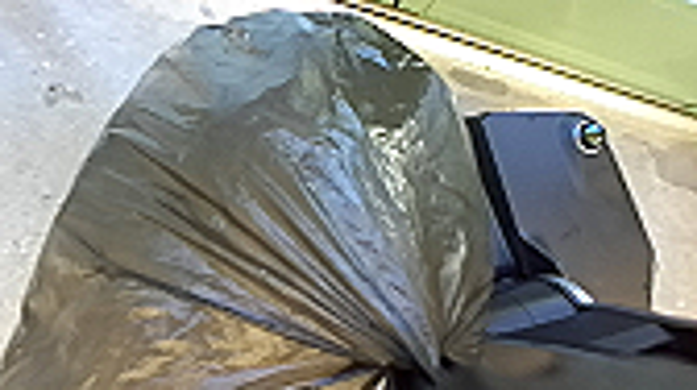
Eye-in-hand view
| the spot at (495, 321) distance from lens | 40 centimetres |
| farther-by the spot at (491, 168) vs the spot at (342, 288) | 42 centimetres |
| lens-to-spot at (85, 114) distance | 67 centimetres |
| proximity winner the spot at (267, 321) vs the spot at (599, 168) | The spot at (267, 321) |
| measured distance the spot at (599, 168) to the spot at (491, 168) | 19 centimetres |
